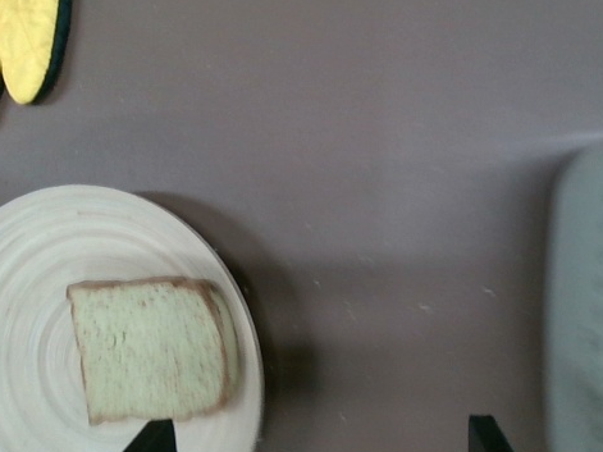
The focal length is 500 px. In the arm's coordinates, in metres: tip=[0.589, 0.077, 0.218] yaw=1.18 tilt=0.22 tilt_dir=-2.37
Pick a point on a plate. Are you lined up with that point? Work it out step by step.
Plate: pixel (21, 441)
Where the gripper would land: (397, 314)
Offset right in the image ≈ -0.325 m
Offset up in the image ≈ -0.113 m
Image right, in the arm's axes = (cos(yaw), sin(yaw)) = (cos(1.18), sin(1.18)) = (0.381, 0.925)
Image up, in the arm's axes = (-sin(yaw), cos(yaw)) = (-0.925, 0.381)
Move = offset right · image right + offset up · image up = -0.325 · (0.381, 0.925) + (-0.113) · (-0.925, 0.381) = (-0.019, -0.344) m
Goal = tip + move = (0.589, 0.077) + (-0.019, -0.344) = (0.570, -0.267) m
Length of the move = √((-0.019)² + (-0.344)²) = 0.345 m
Lined up (within 0.02 m)? 0.345 ≥ 0.02, so no
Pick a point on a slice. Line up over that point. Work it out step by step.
Slice: pixel (156, 342)
Where the gripper would land: (397, 314)
Offset right in the image ≈ -0.185 m
Offset up in the image ≈ -0.020 m
Image right, in the arm's axes = (cos(yaw), sin(yaw)) = (cos(1.18), sin(1.18)) = (0.381, 0.925)
Image up, in the arm's axes = (-sin(yaw), cos(yaw)) = (-0.925, 0.381)
Move = offset right · image right + offset up · image up = -0.185 · (0.381, 0.925) + (-0.020) · (-0.925, 0.381) = (-0.052, -0.179) m
Goal = tip + move = (0.589, 0.077) + (-0.052, -0.179) = (0.537, -0.102) m
Length of the move = √((-0.052)² + (-0.179)²) = 0.186 m
Lined up before the move (within 0.02 m)? 0.186 ≥ 0.02, so no
